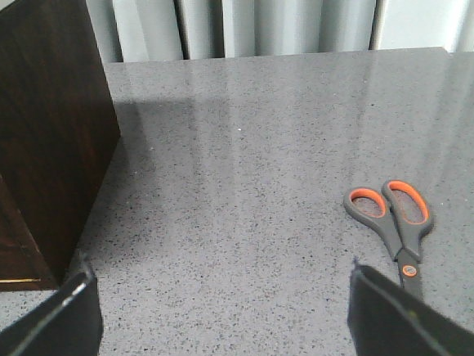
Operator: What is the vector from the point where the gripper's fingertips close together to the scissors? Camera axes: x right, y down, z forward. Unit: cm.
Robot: (15.9, 1.1, 24.4)
